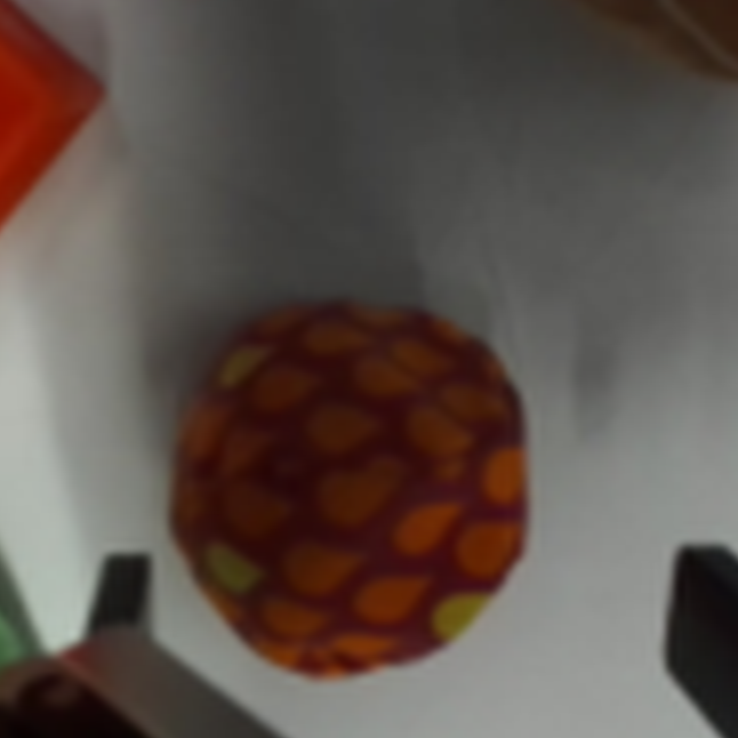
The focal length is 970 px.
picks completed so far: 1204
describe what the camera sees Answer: A round dark red object with orange and a few yellow-green teardrop shapes sits on a pale grey surface near the gripper fingers, with parts of red, brown and green things at the edges.
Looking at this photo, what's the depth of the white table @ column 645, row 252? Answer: 21.0cm
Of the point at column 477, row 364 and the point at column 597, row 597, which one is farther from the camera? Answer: the point at column 597, row 597
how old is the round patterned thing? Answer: Can't tell its age from a photo.
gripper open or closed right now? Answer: Open, fingers are apart.
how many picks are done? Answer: 1204 picks are done so far.
